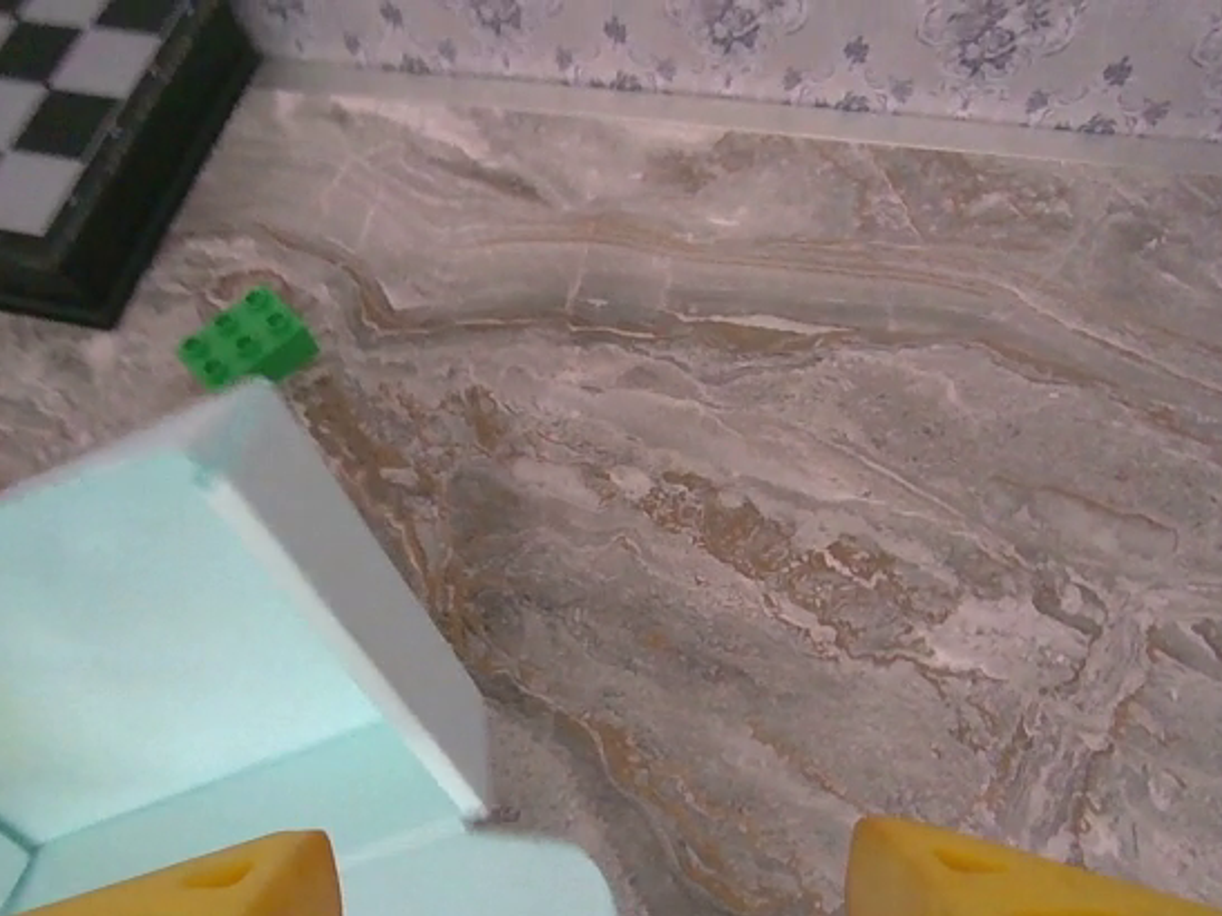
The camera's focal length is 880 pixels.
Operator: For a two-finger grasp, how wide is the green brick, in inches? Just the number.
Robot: 1.9
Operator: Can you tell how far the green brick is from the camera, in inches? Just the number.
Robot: 14.2
